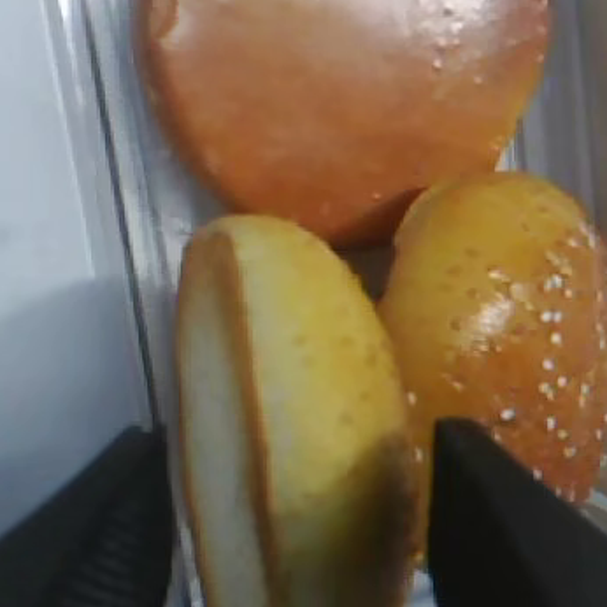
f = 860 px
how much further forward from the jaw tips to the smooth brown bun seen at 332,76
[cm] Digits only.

8.3

